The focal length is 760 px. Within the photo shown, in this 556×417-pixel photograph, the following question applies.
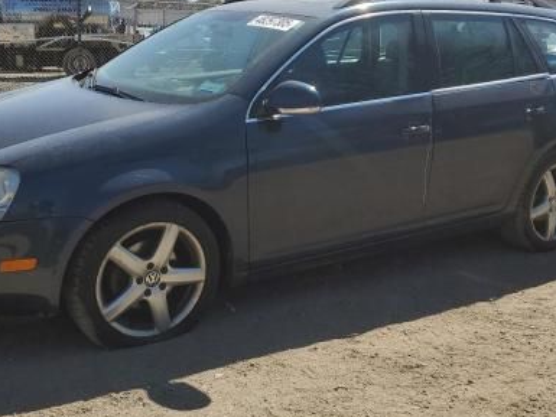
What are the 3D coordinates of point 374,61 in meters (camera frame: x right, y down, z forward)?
(0.55, -0.84, 4.33)

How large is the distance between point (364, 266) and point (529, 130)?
1.37 m

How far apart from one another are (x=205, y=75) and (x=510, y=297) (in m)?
2.20

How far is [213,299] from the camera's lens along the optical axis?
389cm

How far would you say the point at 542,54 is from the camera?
5.18m

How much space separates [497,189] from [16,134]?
2.96 m

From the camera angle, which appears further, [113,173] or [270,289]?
[270,289]

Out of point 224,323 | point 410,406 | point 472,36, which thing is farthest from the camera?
point 472,36

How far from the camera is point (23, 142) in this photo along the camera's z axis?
351cm

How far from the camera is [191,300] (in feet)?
12.4

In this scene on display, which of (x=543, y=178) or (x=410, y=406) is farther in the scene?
(x=543, y=178)

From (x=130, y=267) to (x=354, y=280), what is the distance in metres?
1.62

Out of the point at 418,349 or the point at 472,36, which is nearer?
the point at 418,349

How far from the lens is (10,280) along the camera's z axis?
3305 millimetres

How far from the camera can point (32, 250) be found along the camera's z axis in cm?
329

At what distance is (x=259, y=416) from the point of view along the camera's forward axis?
3.15 metres

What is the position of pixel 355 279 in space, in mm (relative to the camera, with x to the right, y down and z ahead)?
(473, 430, 4696)

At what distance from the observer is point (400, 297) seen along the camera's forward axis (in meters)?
4.46

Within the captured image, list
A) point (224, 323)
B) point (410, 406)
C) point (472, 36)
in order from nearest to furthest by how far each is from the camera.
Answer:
point (410, 406), point (224, 323), point (472, 36)

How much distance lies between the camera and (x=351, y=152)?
413cm

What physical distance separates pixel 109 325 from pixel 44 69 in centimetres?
1648

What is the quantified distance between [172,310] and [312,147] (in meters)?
1.10

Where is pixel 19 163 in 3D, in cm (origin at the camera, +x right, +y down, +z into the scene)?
(-115, -20, 334)
